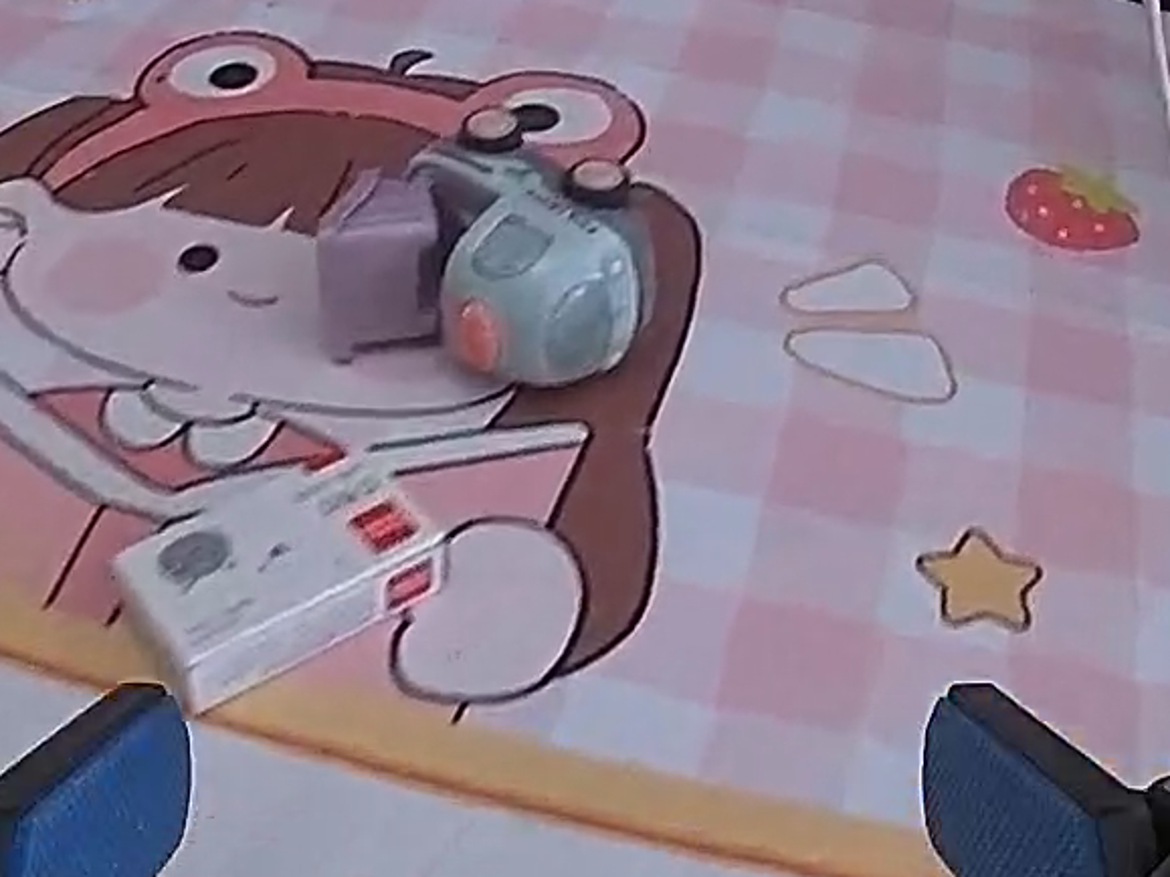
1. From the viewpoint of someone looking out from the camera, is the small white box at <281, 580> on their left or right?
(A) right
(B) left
B
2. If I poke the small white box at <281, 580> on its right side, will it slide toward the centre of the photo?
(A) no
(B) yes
A
